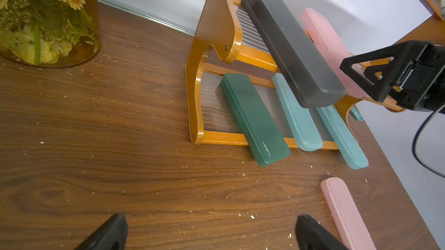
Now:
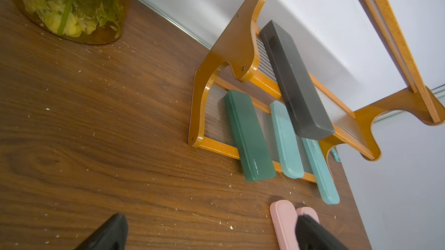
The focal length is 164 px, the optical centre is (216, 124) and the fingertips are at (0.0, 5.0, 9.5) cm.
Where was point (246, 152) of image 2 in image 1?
[253, 136]
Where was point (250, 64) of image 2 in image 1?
[232, 41]
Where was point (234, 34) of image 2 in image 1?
[212, 11]
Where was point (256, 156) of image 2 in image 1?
[264, 138]
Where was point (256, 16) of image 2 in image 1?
out of view
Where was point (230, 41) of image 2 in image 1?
[210, 20]
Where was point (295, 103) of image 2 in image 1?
[294, 71]
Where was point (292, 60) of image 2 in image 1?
[282, 22]
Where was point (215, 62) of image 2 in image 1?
[200, 49]
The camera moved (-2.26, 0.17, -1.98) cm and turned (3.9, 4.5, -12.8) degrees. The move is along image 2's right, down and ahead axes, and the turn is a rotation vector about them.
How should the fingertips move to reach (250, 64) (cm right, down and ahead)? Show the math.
In image 1: (232, 41)
Lens distortion: small, but non-square pixels can throw off triangulation
Depth ≈ 20.5 cm
Right of the camera ≈ 4.3 cm
Down from the camera ≈ -7.0 cm
From the fingertips = (right, down, depth) − fingertips = (4.3, -7.0, 20.5) − (0.0, 5.0, 9.5) = (4.3, -12.0, 11.0) cm
Between the fingers? no
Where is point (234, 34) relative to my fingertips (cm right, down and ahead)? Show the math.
In image 1: (212, 11)
Lens distortion: small, but non-square pixels can throw off triangulation
Depth ≈ 26.5 cm
Right of the camera ≈ 2.9 cm
Down from the camera ≈ -13.7 cm
From the fingertips = (right, down, depth) − fingertips = (2.9, -13.7, 26.5) − (0.0, 5.0, 9.5) = (2.9, -18.7, 17.0) cm
Between the fingers? no
